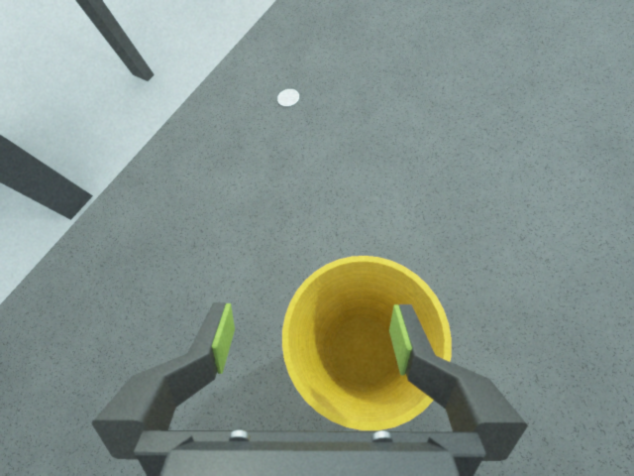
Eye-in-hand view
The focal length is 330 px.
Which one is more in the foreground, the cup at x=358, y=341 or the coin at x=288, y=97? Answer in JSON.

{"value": "cup"}

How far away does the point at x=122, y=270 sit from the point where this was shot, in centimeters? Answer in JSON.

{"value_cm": 31.6}

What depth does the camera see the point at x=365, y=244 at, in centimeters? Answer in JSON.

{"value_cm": 29.3}

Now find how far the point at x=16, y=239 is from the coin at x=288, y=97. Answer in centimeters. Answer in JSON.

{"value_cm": 180.5}

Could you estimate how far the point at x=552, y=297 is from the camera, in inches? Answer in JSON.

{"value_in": 10.1}

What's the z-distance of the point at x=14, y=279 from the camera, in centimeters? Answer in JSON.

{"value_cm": 144.2}

